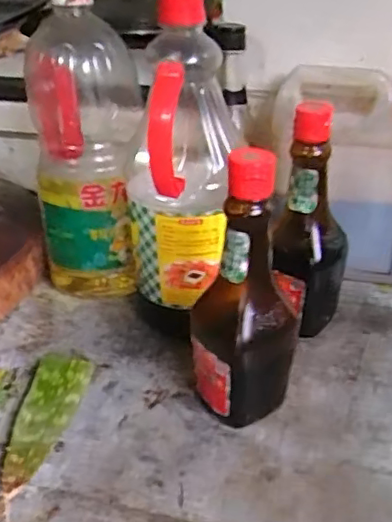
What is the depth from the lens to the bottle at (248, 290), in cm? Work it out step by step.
Opposite edges: (273, 154), (216, 417)
Physical size across the view ≈ 19.1 cm
Apparent size = √((273 - 216)² + (417 - 154)²) = 269 px
Focal length ≈ 580 px
Depth = focal length · physical size / apparent size = 580 · 19.1 / 269 = 41.2 cm
